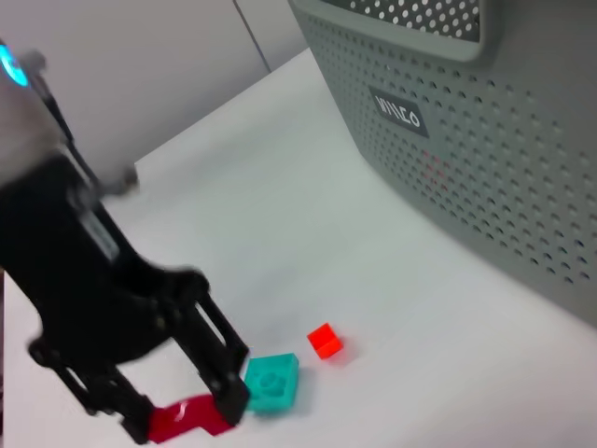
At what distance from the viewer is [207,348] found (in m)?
0.250

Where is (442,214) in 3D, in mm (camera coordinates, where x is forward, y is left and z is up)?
(344, -84, 8)

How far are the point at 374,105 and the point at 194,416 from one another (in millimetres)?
200

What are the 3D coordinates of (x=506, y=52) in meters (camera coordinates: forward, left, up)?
(0.197, -0.070, 0.060)

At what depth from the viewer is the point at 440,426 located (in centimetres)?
27.7

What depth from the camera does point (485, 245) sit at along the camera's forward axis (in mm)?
317

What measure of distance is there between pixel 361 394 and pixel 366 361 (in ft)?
0.068

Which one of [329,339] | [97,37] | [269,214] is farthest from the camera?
[97,37]

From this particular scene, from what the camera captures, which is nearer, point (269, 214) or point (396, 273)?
point (396, 273)

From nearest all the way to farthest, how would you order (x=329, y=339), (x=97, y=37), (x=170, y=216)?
(x=329, y=339) < (x=170, y=216) < (x=97, y=37)

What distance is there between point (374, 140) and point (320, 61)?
2.76 inches

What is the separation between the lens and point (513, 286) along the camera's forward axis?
31.8cm

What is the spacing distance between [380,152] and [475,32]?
0.614ft

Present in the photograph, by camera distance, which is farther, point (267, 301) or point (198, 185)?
point (198, 185)

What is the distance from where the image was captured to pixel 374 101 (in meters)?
0.336

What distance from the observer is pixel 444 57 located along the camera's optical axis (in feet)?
0.730

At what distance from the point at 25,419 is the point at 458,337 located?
0.322 m

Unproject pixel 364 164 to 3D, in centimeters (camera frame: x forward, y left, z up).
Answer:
(47.1, -5.0, 5.2)

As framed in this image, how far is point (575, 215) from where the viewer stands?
0.744 ft

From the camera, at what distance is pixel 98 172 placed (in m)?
0.724

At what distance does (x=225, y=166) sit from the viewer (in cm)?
58.2

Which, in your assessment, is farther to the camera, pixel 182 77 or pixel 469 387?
pixel 182 77

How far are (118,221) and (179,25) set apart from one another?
253 millimetres
